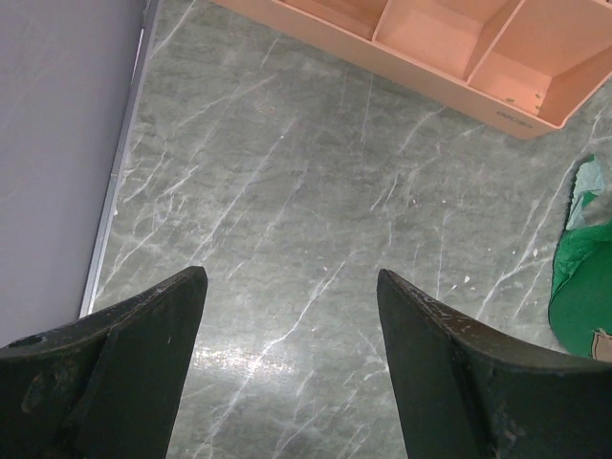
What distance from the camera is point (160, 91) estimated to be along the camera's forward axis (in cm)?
31.4

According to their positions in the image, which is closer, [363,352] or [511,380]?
[511,380]

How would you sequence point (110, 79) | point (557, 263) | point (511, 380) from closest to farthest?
1. point (511, 380)
2. point (110, 79)
3. point (557, 263)

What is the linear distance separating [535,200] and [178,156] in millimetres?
317

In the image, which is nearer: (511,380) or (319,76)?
(511,380)

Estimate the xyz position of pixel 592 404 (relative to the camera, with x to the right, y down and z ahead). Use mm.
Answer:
(35, 21, 45)

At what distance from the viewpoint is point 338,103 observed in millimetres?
322

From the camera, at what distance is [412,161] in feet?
1.071

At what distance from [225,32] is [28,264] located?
0.797ft

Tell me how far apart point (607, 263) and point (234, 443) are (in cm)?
35.0

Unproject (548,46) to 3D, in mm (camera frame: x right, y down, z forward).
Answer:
(193, -148, 294)

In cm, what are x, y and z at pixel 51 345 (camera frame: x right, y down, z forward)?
(-4.8, 2.2, 7.1)

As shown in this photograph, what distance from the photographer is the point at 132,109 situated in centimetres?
32.1

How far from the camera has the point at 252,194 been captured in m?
0.320

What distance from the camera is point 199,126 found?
317 millimetres

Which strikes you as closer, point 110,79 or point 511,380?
point 511,380

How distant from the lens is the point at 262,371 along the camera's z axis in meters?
0.324

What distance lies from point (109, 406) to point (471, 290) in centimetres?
31.6

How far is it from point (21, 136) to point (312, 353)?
0.876 ft

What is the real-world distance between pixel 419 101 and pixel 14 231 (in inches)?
12.97

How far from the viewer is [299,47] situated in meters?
0.319

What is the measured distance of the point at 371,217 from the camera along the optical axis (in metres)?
0.326

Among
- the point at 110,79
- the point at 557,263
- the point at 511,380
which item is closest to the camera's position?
the point at 511,380
